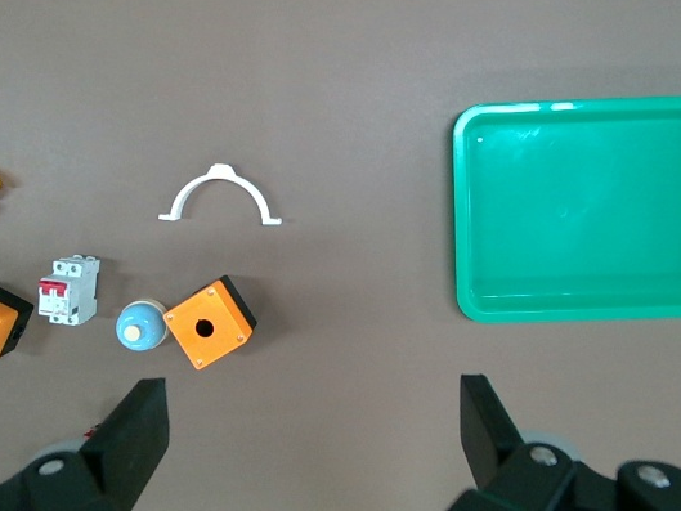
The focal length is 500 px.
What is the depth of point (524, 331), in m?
0.63
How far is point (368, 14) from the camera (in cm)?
60.4
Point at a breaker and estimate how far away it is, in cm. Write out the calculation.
Location: (67, 299)
Opposite edges: (65, 323), (70, 256)
Span in the image = √((70 − 65)² + (323 − 256)²) = 67 px
Actual span ≈ 8.0 cm
Distance = focal length × actual span ÷ span in the image = 500 × 8.0 ÷ 67 = 59.7 cm
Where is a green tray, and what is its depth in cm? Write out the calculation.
Location: (596, 202)
Opposite edges: (594, 99), (600, 318)
Span in the image = √((600 − 594)² + (318 − 99)²) = 219 px
Actual span ≈ 26.2 cm
Distance = focal length × actual span ÷ span in the image = 500 × 26.2 ÷ 219 = 59.8 cm
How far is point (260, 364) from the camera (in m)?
0.65
